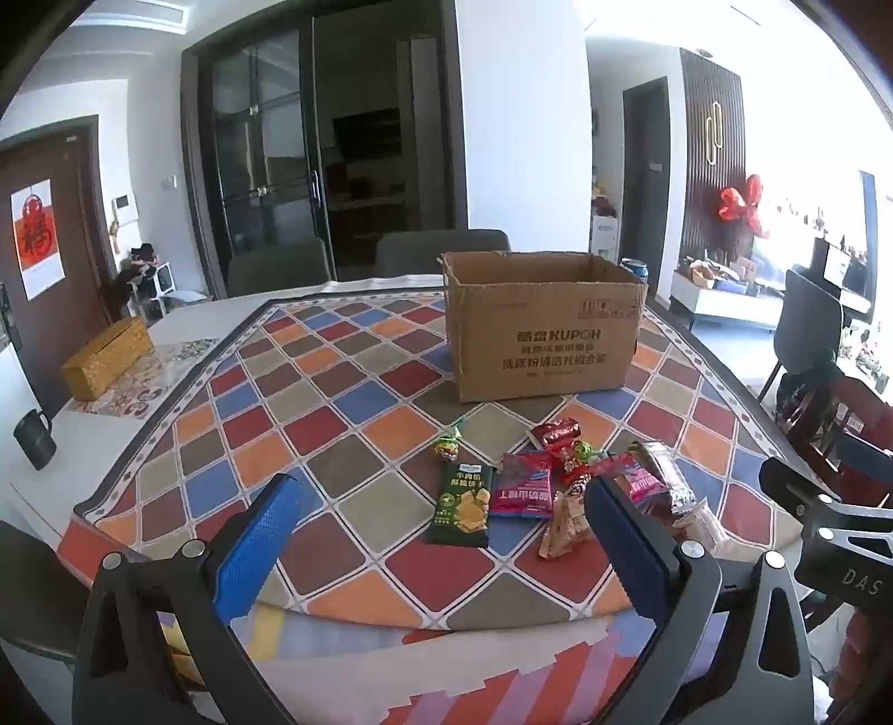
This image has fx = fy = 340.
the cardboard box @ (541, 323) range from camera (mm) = 356
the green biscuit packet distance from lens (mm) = 290
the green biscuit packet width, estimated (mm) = 47
